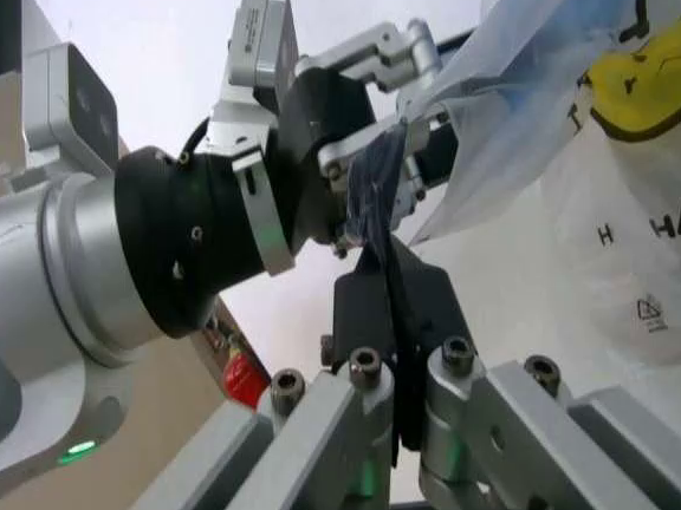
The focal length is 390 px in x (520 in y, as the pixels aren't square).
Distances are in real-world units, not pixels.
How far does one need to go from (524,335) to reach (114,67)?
791 mm

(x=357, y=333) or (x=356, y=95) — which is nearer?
(x=357, y=333)

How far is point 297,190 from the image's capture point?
0.159 meters

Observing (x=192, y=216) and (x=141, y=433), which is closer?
(x=192, y=216)

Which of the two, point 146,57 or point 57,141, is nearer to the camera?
point 57,141

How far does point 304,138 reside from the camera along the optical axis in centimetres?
14.6

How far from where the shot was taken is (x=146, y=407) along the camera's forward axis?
5.942 feet

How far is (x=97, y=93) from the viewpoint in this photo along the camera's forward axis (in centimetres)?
20.6

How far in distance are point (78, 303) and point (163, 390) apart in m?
1.976

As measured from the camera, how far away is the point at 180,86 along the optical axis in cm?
65.7

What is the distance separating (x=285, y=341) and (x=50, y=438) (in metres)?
0.621

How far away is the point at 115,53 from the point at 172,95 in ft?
0.487

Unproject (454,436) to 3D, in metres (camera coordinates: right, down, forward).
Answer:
(0.027, 0.032, 0.090)

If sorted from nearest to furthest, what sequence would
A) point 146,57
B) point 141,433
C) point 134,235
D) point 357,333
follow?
point 357,333 → point 134,235 → point 146,57 → point 141,433

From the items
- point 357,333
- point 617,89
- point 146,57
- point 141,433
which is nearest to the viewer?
point 357,333

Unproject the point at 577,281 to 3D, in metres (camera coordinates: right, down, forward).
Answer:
(0.255, 0.022, 0.407)

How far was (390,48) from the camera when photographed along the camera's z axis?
156 mm

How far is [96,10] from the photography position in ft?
2.267

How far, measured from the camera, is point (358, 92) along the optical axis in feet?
0.506

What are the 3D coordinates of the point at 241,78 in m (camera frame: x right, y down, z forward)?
(-0.046, -0.062, 0.180)

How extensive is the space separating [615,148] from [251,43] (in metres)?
0.318

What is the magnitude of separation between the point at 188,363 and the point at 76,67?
2028mm

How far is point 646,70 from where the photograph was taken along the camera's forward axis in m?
0.302
